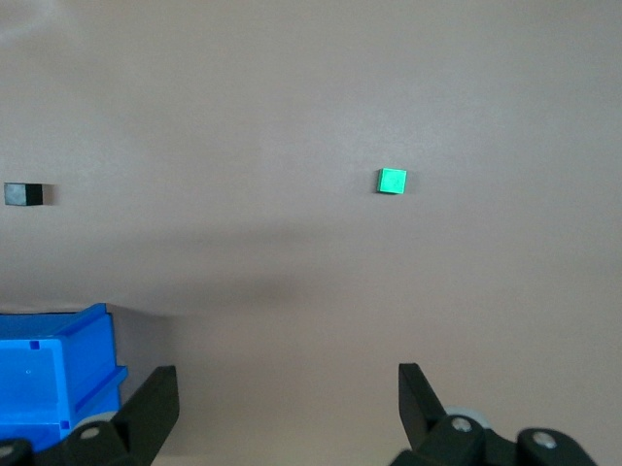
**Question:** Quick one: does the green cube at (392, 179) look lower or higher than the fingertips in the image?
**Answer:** higher

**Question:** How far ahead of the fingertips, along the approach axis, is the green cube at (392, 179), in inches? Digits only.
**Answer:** 16.3

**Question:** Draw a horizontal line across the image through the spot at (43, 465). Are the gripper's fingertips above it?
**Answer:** yes

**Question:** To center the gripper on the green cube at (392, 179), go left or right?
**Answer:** right

